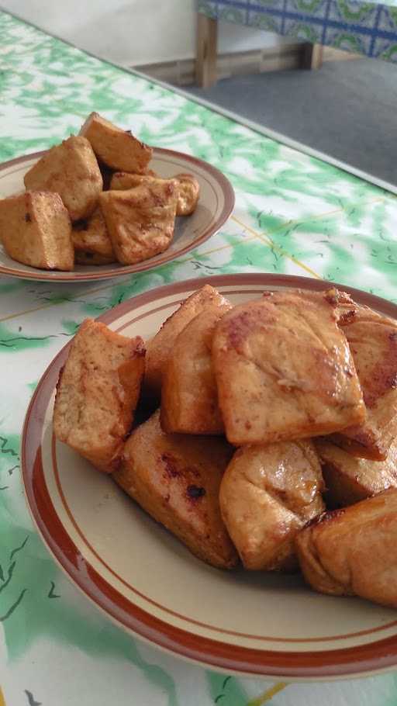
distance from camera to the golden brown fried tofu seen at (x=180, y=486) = 30.7 cm
